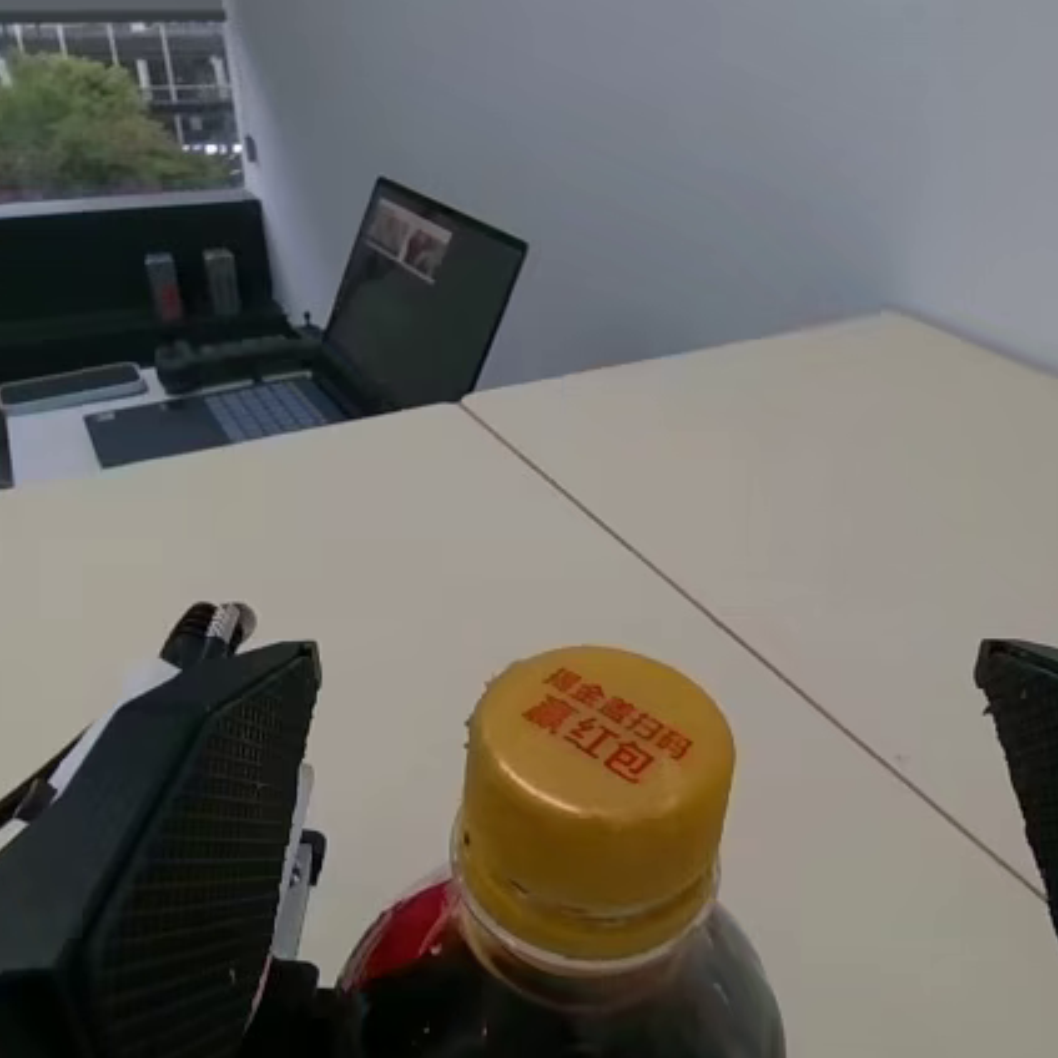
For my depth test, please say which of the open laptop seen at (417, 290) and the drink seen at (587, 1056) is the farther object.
open laptop
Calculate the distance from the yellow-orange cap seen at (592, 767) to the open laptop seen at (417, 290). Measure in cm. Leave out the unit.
94
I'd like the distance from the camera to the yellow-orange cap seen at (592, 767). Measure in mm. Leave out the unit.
91
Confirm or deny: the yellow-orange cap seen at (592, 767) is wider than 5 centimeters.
no
